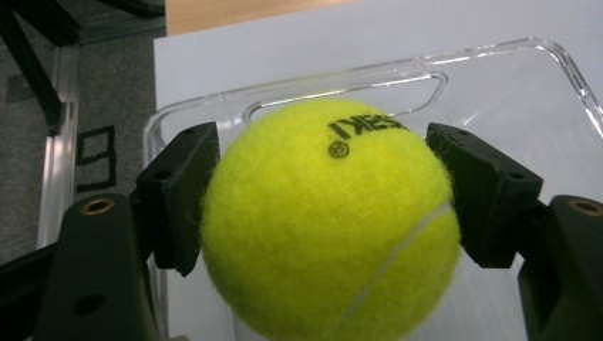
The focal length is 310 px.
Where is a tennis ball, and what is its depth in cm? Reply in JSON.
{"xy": [329, 226], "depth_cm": 6.5}
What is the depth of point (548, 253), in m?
0.069
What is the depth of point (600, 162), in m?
0.174
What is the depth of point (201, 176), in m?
0.091
